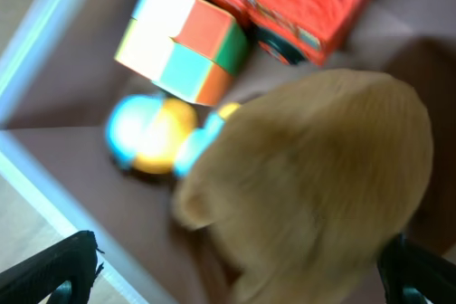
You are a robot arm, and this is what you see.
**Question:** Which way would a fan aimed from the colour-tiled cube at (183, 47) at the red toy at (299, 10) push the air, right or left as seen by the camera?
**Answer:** right

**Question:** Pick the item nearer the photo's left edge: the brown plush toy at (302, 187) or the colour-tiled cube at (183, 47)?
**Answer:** the colour-tiled cube

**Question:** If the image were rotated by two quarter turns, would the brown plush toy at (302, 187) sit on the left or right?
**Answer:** left

